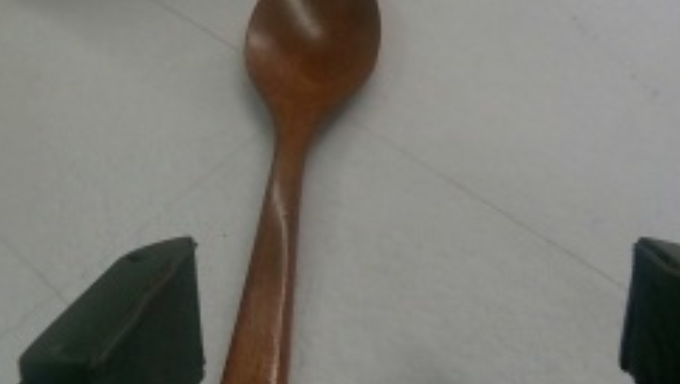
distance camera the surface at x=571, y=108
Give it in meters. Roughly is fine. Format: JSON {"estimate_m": 0.19}
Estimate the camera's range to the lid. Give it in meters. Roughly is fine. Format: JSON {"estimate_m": null}
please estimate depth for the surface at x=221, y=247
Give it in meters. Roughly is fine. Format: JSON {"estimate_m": 0.16}
